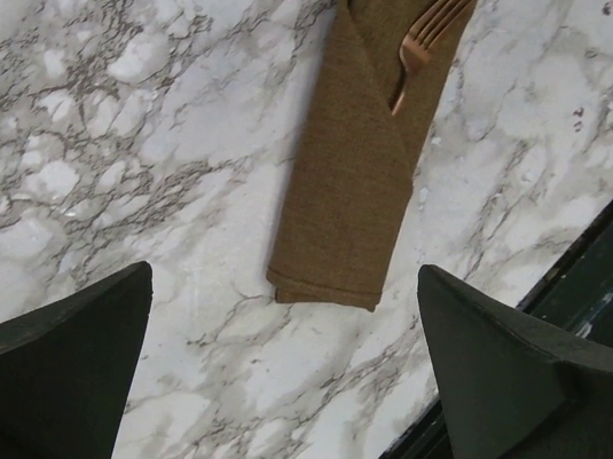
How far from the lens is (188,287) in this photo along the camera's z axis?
1.052ft

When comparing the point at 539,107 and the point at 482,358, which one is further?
the point at 539,107

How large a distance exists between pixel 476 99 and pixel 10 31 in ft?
1.013

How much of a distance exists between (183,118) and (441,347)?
8.78 inches

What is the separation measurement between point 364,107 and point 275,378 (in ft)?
0.731

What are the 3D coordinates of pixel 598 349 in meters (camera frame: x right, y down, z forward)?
(0.053, 0.022, 0.081)

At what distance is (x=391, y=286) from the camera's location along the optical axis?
1.208 feet

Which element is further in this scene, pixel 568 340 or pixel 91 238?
pixel 91 238

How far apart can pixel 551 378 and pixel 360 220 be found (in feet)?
0.788

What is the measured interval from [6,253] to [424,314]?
0.872 ft

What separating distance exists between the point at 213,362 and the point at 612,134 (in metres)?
0.384

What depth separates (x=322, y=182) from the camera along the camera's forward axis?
29.7 cm

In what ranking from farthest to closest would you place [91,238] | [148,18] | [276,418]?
[276,418], [91,238], [148,18]

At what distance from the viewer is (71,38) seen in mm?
255

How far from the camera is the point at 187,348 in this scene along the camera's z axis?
0.335m

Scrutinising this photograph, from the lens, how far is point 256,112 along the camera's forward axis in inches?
11.66

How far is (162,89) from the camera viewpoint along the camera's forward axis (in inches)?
10.88

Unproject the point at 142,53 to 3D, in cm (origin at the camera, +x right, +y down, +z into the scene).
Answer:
(-9.9, -10.7, 26.7)

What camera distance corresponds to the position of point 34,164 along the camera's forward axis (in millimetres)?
269

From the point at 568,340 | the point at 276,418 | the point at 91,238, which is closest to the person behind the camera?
the point at 568,340

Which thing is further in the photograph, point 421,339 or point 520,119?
point 421,339

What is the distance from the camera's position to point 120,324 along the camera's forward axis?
124 millimetres

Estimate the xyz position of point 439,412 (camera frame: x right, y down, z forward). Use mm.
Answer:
(126, 173, 428)
